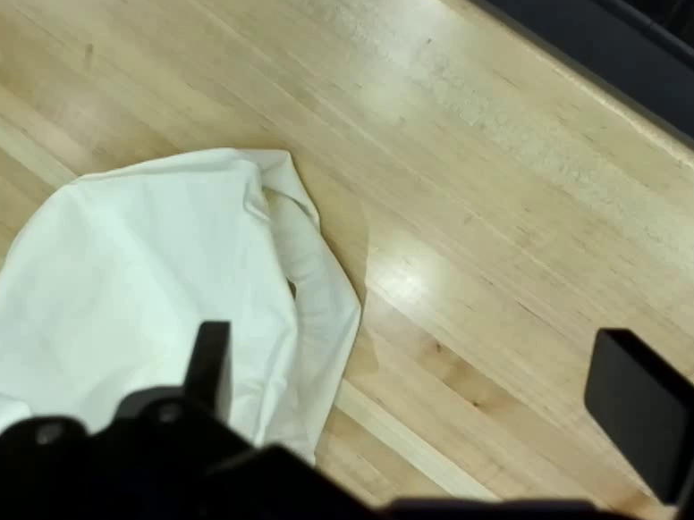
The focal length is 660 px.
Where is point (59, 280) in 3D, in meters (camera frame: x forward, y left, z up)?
(0.469, 0.212, -0.015)

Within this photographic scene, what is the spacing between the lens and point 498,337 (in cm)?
43.5

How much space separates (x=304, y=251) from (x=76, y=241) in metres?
0.18

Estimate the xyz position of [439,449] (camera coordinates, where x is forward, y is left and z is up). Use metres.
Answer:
(0.487, -0.068, -0.140)

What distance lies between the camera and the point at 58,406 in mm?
495

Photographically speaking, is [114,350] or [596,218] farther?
[114,350]

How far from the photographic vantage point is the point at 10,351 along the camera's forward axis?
0.47 metres

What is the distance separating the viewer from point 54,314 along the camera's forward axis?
1.558 feet

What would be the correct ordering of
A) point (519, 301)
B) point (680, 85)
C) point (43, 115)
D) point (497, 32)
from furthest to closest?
point (680, 85) → point (43, 115) → point (519, 301) → point (497, 32)

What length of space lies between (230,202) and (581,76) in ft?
0.68

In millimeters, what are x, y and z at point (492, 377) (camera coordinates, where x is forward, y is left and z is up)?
(449, -97, -79)

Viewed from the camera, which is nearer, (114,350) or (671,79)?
(114,350)

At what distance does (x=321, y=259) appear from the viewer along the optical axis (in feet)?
1.40

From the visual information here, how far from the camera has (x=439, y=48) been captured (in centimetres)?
37.6

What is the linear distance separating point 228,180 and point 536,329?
0.21 meters

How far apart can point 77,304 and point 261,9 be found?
25.4 centimetres

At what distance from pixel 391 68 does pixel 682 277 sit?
0.20m

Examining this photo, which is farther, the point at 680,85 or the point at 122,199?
the point at 680,85

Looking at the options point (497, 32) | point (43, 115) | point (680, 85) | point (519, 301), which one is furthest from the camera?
point (680, 85)

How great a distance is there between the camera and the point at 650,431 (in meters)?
0.14

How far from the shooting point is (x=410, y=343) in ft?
1.51

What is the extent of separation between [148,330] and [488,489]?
11.17 inches

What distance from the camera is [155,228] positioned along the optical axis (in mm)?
439
